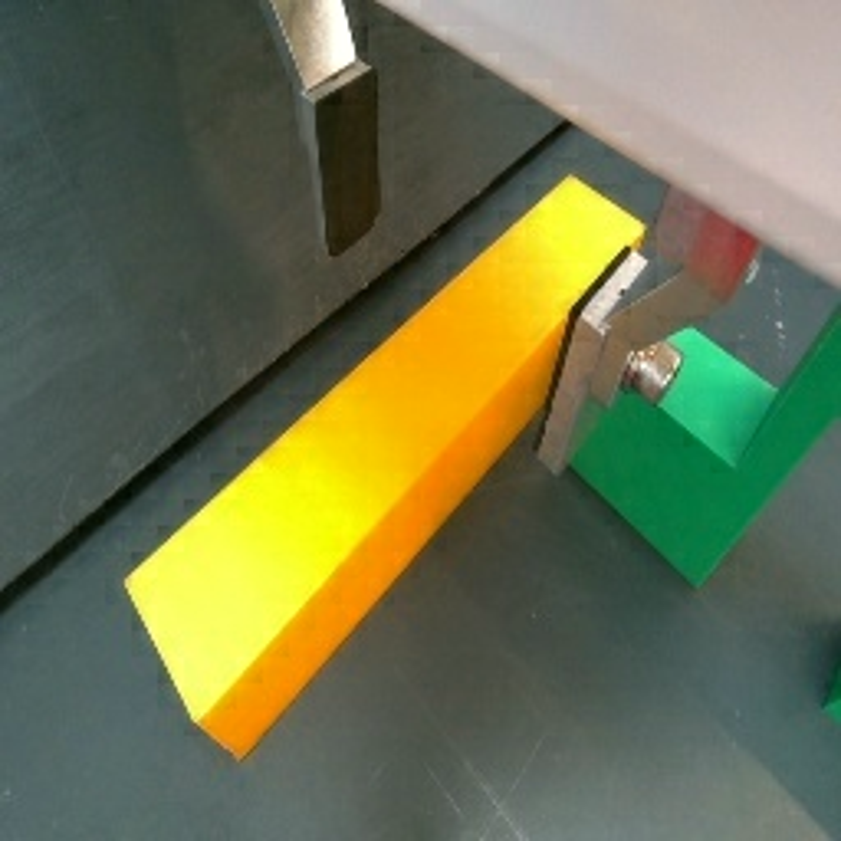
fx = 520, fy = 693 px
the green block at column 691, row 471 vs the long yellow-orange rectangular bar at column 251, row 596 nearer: long yellow-orange rectangular bar
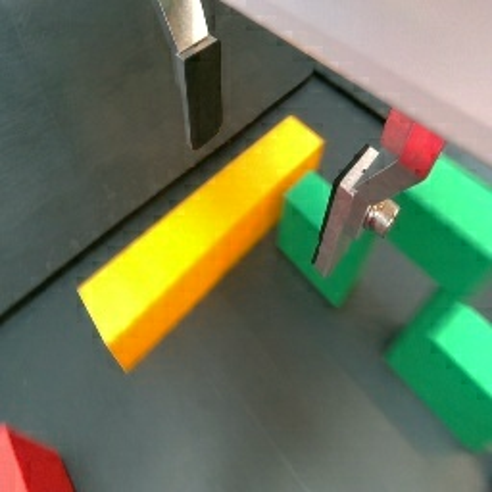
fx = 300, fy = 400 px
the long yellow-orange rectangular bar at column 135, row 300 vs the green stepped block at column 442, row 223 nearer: green stepped block
